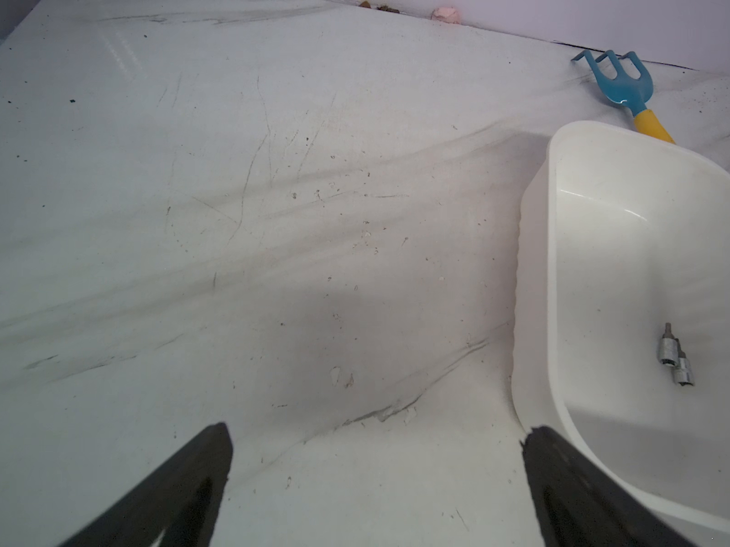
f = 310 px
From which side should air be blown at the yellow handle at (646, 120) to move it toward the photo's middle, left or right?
right
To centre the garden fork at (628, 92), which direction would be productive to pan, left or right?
right
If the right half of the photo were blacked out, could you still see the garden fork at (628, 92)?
no
